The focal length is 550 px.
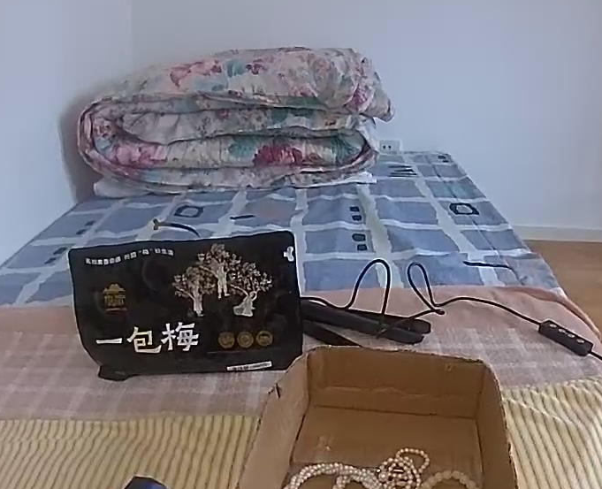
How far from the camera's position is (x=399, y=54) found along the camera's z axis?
1609mm

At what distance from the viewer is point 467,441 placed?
16.47 inches

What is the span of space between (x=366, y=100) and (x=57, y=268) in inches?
28.76

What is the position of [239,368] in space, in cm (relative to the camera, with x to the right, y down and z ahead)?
(-6.5, 12.4, 54.5)

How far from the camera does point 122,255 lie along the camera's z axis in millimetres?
520

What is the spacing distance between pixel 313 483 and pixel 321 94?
941mm

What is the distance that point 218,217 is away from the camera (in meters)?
1.081

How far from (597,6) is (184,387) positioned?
5.604ft

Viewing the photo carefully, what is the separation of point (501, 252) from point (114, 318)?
0.634 metres

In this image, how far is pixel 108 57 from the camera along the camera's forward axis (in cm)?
145.2

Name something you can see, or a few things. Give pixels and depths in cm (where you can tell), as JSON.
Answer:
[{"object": "black snack bag", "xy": [185, 306], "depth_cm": 53.2}, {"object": "black cable", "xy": [388, 284]}, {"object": "bed", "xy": [441, 231], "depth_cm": 98.9}, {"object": "folded floral quilt", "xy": [229, 116], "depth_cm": 123.6}, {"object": "open cardboard box", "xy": [254, 473], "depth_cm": 34.3}]

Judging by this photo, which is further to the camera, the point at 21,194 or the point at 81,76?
the point at 81,76

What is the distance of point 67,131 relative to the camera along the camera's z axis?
1250mm

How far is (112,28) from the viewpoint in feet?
4.782

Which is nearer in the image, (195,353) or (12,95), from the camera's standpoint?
(195,353)

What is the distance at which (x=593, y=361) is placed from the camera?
1.724 ft

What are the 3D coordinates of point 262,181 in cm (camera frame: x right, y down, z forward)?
(-9.4, -14.9, 128.4)

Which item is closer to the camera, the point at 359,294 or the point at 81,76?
the point at 359,294
